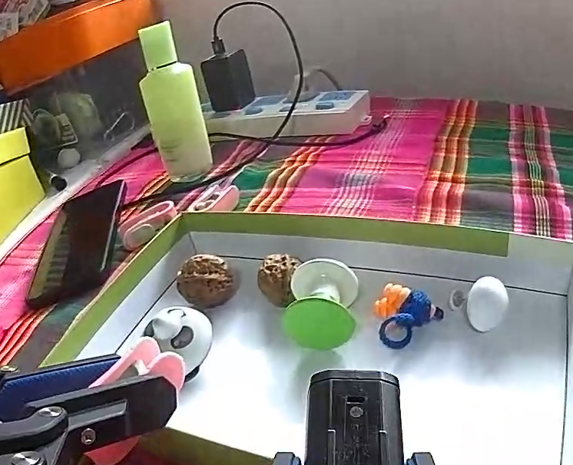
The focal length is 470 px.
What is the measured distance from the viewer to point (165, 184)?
1.492 feet

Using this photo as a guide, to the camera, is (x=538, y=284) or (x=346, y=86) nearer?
(x=538, y=284)

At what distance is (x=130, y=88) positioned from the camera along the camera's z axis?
659 millimetres

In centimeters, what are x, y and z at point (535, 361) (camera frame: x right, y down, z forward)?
(11.2, 5.4, 18.6)

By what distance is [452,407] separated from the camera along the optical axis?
0.583ft

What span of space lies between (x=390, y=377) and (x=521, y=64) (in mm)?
540

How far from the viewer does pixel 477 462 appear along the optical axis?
15.4cm

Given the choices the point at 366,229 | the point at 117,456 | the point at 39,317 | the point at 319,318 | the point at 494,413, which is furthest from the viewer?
the point at 39,317

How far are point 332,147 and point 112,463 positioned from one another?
0.349m

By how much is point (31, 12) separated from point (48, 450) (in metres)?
0.610

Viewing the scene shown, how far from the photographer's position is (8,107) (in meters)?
0.503

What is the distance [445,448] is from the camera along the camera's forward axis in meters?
0.163

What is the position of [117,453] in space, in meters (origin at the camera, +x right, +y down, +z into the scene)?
(-0.060, 0.071, 0.140)

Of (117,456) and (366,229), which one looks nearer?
(117,456)

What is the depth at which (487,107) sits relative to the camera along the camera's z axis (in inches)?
18.84

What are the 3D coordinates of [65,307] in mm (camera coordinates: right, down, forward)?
(-162, 46, 317)

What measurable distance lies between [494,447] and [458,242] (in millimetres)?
108

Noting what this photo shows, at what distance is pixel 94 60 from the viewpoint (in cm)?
57.2

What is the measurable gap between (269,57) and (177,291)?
1.522 ft

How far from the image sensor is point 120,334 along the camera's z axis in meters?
0.258

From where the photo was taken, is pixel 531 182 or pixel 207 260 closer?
pixel 207 260

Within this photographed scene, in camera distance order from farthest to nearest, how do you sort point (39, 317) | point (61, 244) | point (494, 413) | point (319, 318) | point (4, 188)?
point (4, 188) > point (61, 244) > point (39, 317) > point (319, 318) > point (494, 413)

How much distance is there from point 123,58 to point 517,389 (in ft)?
2.121
